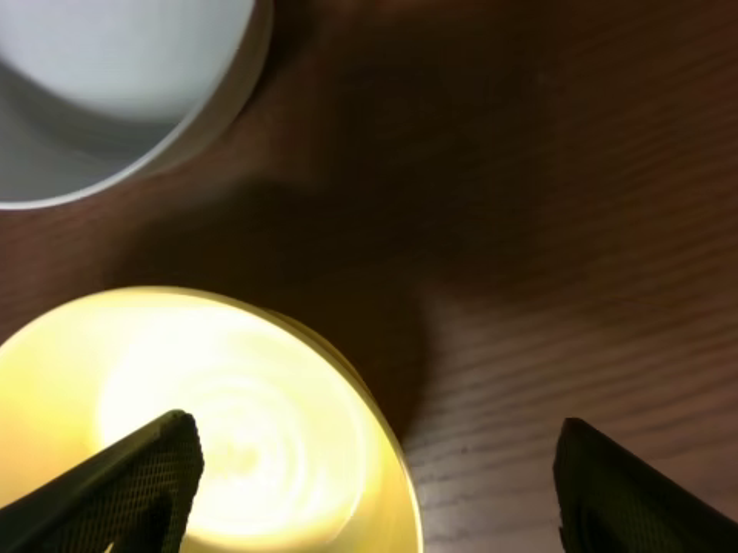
The distance separating the white bowl at 56,97 from the fingertips is 0.148 m.
The depth of the yellow bowl at 137,352 is 0.157 m.
To bring the tool in line with the yellow bowl at 137,352, nudge it left.
